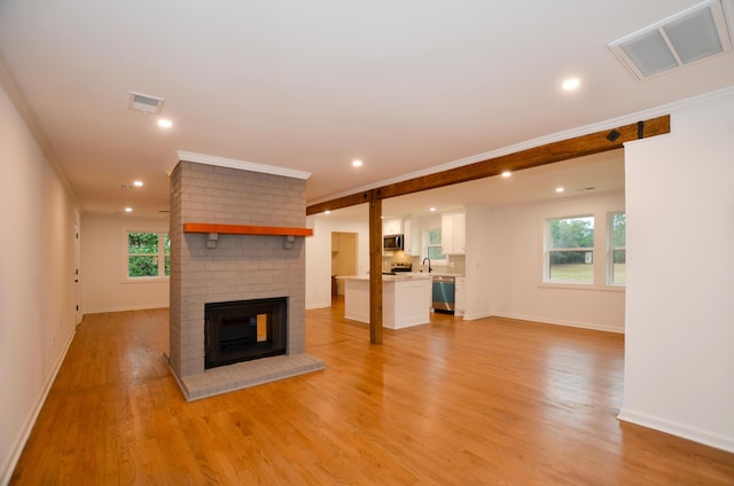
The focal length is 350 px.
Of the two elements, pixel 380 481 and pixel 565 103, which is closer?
pixel 380 481

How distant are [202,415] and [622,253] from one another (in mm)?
6983

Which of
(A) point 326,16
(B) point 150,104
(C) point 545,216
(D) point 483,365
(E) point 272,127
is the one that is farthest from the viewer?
(C) point 545,216

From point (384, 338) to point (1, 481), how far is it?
4.47m

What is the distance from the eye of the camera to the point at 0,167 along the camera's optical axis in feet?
7.16

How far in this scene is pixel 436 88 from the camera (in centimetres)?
243

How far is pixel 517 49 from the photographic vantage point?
1970 millimetres

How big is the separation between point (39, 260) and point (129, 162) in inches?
57.2

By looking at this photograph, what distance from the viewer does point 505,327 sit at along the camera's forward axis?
22.1ft

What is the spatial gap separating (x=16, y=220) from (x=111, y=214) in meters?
7.36

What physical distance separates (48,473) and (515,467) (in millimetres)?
3023

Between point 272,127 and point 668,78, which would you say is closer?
point 668,78

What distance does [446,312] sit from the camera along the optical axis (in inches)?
325

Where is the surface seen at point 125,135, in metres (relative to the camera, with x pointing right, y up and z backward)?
(-2.26, 1.00, -3.29)

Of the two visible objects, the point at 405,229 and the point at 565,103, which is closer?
the point at 565,103

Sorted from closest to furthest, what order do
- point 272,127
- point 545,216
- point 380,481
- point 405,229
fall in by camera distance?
point 380,481
point 272,127
point 545,216
point 405,229

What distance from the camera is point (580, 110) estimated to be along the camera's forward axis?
9.22 feet

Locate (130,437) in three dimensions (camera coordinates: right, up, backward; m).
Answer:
(-1.83, -1.50, -2.71)

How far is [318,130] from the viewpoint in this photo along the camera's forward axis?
3191mm

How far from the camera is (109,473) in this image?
2.25 metres

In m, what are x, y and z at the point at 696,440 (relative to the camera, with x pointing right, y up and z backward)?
(2.45, -1.47, -2.61)

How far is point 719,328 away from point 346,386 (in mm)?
3135

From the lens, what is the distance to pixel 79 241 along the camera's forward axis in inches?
310
